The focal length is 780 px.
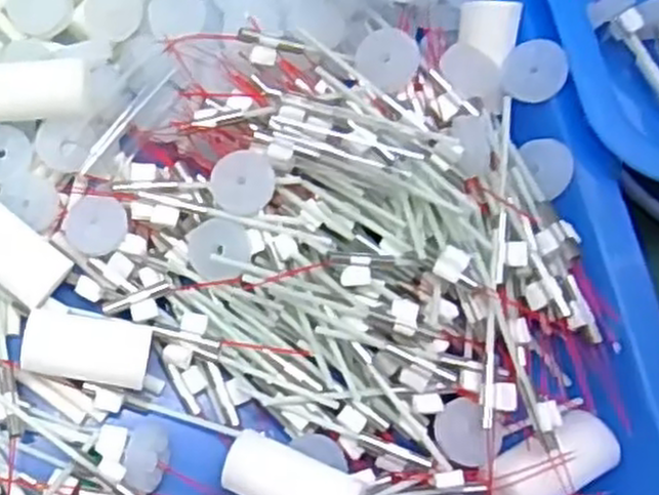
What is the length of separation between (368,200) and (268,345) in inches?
2.35

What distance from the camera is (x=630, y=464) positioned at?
0.265m

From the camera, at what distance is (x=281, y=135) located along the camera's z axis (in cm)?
26.4

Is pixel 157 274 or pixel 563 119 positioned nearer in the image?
pixel 157 274

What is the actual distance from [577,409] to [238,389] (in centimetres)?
11.0

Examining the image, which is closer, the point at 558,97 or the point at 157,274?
the point at 157,274

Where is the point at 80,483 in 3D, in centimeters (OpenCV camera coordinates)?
(-7.9, 7.5, 23.6)

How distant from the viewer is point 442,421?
10.30 inches

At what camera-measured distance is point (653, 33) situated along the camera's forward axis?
1.036ft

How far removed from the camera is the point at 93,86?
0.272 m

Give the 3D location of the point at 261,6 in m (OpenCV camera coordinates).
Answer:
(-0.026, -0.089, 0.292)

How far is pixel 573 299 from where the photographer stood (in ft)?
0.888

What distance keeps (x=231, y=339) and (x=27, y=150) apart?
0.323 feet

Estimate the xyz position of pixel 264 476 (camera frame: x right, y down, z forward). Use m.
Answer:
(-0.020, 0.069, 0.235)

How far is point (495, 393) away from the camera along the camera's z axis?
25.8cm

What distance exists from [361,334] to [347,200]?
47 millimetres

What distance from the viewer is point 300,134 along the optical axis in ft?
0.870

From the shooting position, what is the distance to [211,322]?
257mm

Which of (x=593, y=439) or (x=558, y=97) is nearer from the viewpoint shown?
(x=593, y=439)

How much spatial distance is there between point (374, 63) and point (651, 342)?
126mm

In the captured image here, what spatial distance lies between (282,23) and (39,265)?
0.125 meters
